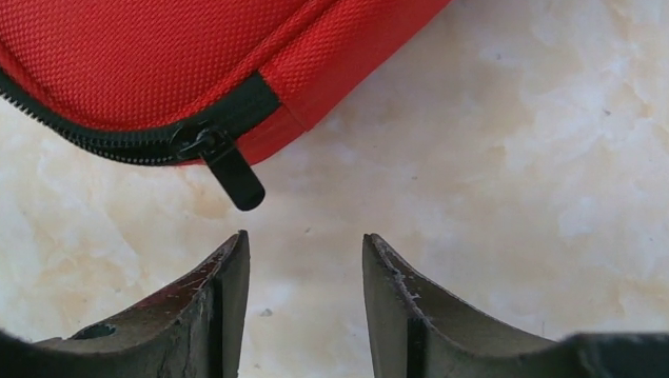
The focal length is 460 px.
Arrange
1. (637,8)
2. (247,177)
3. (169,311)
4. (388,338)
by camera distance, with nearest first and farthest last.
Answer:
(169,311) < (388,338) < (247,177) < (637,8)

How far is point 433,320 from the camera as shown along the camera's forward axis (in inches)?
3.30

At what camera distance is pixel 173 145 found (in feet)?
0.402

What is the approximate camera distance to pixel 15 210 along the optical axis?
0.213 metres

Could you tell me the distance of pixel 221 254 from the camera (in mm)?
126

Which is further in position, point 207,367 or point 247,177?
point 247,177

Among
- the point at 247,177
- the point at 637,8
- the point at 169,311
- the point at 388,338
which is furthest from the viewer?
the point at 637,8

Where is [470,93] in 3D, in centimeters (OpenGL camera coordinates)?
(6.1, 4.4, -20.9)

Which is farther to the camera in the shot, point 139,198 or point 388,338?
point 139,198

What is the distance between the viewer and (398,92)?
20.9 cm

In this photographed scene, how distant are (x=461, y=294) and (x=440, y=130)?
7.6 cm

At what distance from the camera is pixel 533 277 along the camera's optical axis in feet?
0.692

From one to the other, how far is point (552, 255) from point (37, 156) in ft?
0.809

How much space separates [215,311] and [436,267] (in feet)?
0.435

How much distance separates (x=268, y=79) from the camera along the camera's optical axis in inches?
4.78

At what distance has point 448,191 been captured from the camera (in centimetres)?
21.0

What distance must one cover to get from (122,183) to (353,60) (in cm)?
13.8

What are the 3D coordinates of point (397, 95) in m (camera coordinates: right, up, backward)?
(0.029, 0.043, -0.209)

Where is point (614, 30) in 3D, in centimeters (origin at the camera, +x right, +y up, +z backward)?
(12.6, 7.1, -20.7)

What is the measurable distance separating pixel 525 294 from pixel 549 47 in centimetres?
11.2

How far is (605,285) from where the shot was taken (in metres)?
0.211

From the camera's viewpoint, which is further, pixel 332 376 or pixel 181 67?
pixel 332 376

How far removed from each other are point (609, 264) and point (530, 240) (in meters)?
0.037
